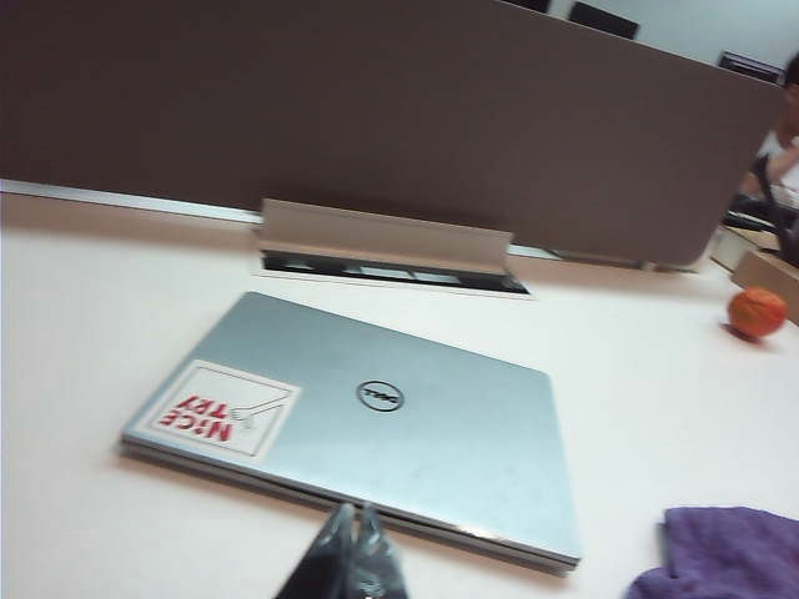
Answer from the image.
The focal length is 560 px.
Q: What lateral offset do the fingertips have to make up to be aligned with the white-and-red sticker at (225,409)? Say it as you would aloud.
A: Left five inches
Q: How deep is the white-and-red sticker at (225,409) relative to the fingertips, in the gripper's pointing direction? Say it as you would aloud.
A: Eleven inches
